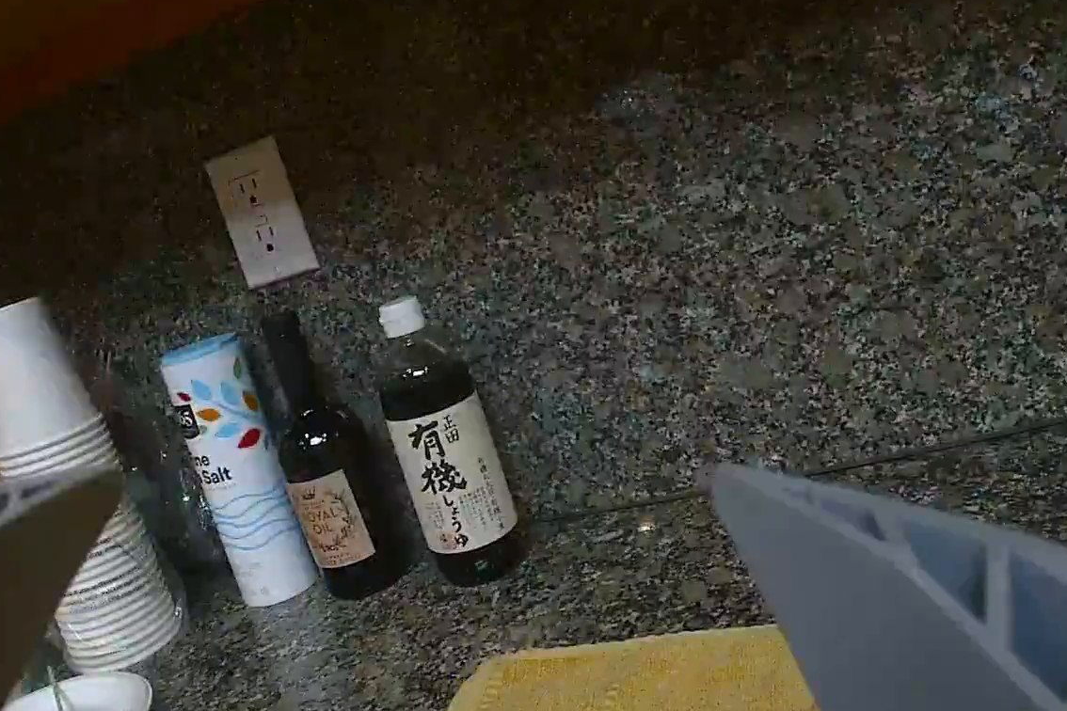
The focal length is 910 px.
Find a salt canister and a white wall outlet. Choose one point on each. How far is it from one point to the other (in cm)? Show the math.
Salt canister: at (209, 381), depth ≈ 70.2 cm
White wall outlet: at (250, 181), depth ≈ 73.6 cm
Offset in the image plane ≈ 15.9 cm
Depth offset = 73.6 − 70.2 = 3.4 cm
Distance = √(offset in the image plane² + depth offset²) = √(15.9² + 3.4²) = 16.3 cm
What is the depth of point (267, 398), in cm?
73.9
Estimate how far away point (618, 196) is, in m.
0.637
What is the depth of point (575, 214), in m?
0.650
